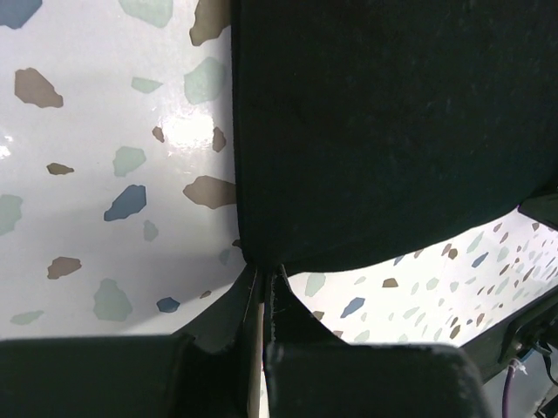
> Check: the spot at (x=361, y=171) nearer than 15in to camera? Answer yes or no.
Yes
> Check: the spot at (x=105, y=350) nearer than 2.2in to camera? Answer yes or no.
Yes
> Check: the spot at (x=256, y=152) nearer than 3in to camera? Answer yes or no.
No
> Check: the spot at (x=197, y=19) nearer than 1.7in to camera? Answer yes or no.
No
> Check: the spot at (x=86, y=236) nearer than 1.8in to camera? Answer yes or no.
No
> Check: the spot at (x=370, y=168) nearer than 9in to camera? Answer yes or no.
Yes
